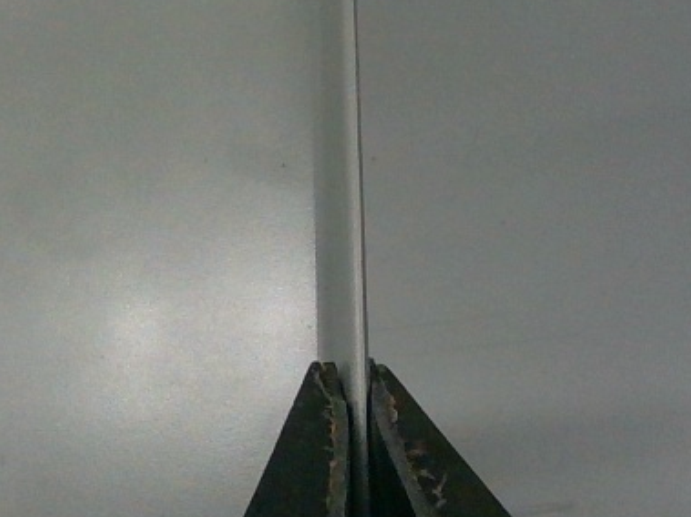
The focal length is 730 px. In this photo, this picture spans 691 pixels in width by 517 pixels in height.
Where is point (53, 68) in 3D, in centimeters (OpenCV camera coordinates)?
(-5.8, -3.8, 13.8)

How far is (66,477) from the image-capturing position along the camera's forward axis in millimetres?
112

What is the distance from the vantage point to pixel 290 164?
4.74 inches

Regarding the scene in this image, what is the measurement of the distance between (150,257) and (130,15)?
52 millimetres

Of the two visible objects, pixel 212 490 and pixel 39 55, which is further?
pixel 39 55

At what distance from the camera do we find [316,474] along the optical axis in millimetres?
76

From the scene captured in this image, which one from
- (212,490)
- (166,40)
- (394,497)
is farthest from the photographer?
(166,40)

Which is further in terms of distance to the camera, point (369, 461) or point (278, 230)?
point (278, 230)

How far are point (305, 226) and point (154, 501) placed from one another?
4.8cm

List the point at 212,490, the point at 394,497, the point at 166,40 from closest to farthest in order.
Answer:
the point at 394,497, the point at 212,490, the point at 166,40

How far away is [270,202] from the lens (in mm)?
119

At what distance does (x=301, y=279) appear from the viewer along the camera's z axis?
115 mm

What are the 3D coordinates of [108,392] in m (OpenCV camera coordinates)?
(-0.037, 0.021, 0.114)

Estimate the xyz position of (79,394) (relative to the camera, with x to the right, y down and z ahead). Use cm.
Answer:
(-4.2, 2.2, 11.4)

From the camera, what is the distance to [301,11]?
131mm

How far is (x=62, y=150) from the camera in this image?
13.1cm

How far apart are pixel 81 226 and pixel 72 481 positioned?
0.043 meters

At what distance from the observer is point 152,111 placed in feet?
0.425

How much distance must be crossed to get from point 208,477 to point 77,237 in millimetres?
48

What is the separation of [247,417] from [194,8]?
0.255 ft

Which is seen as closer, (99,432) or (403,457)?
(403,457)

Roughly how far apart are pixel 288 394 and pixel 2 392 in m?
0.048

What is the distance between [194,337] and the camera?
0.375ft
